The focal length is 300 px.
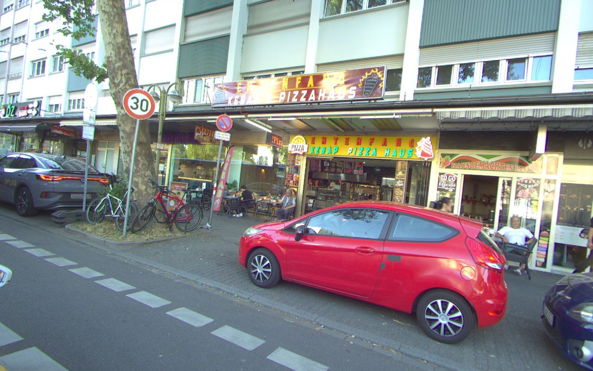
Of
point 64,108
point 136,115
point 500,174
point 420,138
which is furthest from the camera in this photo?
point 64,108

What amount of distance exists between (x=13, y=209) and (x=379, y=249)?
10289 millimetres

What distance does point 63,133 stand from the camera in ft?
58.3

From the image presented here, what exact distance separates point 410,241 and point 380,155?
20.3ft

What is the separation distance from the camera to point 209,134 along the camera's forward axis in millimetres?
11816

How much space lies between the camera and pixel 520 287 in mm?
5976

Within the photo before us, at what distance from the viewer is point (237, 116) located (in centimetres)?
980

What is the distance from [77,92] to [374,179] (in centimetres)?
1895

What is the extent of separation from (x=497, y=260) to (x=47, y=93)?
28128 mm

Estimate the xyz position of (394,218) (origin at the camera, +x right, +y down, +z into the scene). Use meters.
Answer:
(1.23, 0.30, 3.88)

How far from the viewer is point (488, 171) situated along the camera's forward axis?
8.21m

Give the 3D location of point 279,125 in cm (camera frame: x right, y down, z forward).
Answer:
(-64, -233, 1089)

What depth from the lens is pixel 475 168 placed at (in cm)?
836

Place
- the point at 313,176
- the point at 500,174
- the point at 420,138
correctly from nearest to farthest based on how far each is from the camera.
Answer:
the point at 500,174 < the point at 420,138 < the point at 313,176

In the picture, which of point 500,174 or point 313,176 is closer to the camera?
point 500,174

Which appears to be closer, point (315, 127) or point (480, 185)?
point (315, 127)

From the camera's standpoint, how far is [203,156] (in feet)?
70.2

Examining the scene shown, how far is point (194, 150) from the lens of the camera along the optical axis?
1803 cm

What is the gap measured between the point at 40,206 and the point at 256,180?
25.8 ft

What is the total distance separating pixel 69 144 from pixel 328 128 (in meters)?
18.7

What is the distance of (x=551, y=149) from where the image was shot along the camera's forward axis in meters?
7.53

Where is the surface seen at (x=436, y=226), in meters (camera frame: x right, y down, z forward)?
(1.71, 0.39, 3.75)

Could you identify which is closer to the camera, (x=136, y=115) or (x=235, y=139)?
(x=136, y=115)
